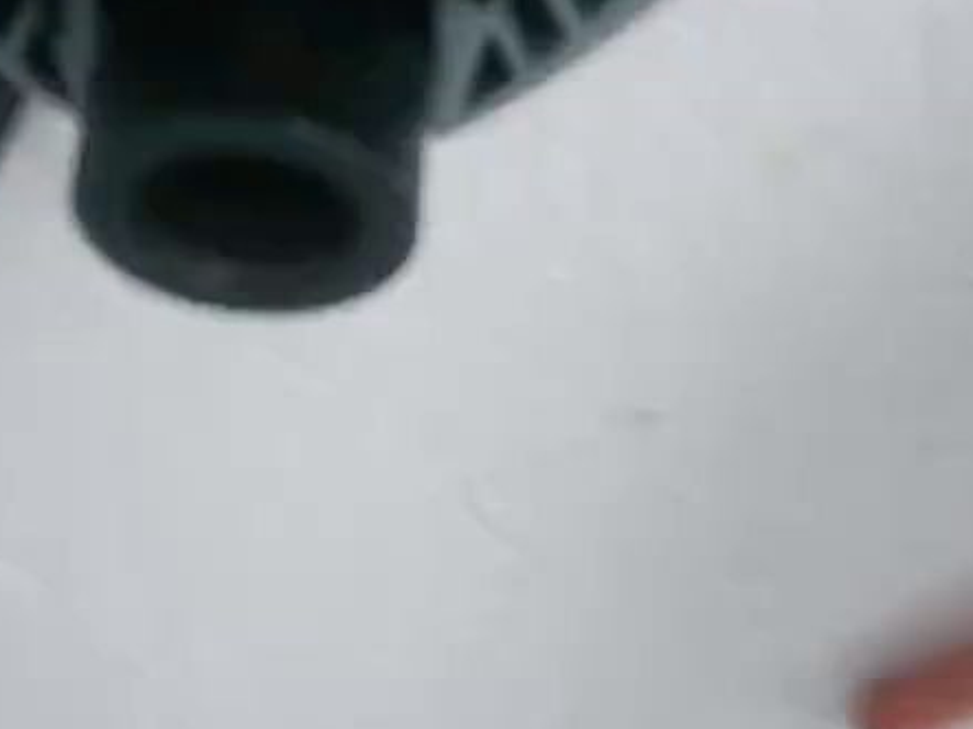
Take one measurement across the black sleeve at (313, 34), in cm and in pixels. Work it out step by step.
True size ≈ 3.7 cm
Edges: (100, 10), (436, 48)
Size in pixels = √((436 − 100)² + (48 − 10)²) = 338 px
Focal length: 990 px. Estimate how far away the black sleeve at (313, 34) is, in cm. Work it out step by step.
Depth = focal length × true size ÷ size in pixels = 990 × 3.7 ÷ 338 = 10.8 cm
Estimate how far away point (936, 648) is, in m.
0.208
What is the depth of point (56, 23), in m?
0.115
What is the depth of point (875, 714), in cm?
19.9
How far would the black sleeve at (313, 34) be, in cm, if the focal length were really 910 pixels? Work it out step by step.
Depth = focal length × true size ÷ size in pixels = 910 × 3.7 ÷ 338 = 10.0 cm
